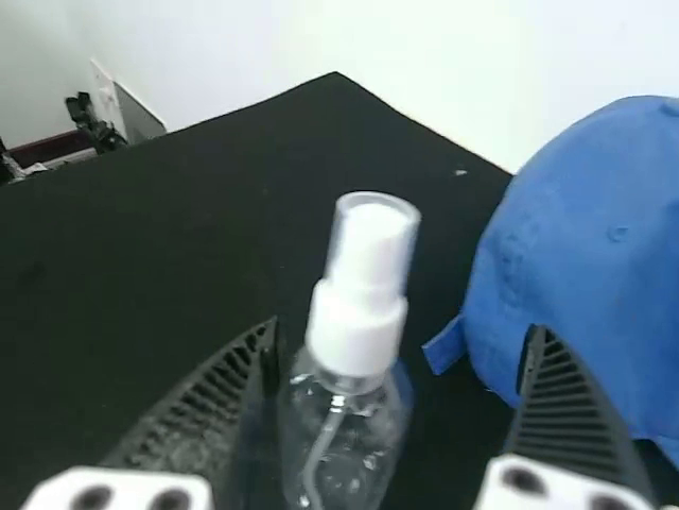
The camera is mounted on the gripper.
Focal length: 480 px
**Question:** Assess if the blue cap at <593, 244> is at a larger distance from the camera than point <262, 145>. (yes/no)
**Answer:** No.

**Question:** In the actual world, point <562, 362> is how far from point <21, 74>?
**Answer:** About 141.4 cm.

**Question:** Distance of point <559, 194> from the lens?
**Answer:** About 20.3 cm.

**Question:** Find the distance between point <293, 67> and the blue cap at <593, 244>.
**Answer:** About 41.6 cm.

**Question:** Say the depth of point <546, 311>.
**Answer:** About 19.7 cm.

